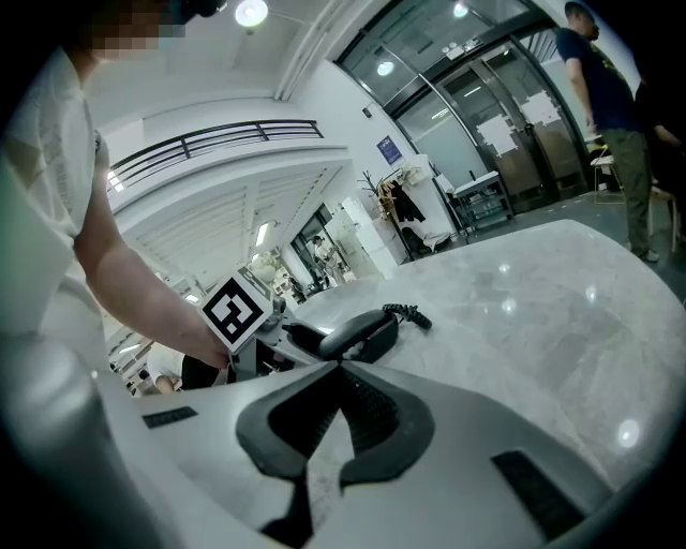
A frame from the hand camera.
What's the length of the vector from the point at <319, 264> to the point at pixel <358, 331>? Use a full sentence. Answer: The distance separating the point at <319, 264> and the point at pixel <358, 331> is roughly 3.54m.
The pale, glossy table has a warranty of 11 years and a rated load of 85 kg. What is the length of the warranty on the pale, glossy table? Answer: 11 years.
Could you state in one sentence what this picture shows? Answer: The picture shows a gripper's view of a glossy table with a black object on it, inside a spacious indoor area with people nearby.
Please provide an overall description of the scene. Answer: The photo shows a bright, white-walled interior with an upper level, glass doors and a coat stand, seen through a wide-angle lens. In the foreground, a gripper is positioned at a pale, glossy table on which a black object and a coiled black cord rest. One person stands close by on the left, and another stands farther back on the right.
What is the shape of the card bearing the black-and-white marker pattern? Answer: The card is square.
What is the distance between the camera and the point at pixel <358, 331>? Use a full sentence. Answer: The picture puts the point at pixel <358, 331> at a depth of 0.19m.
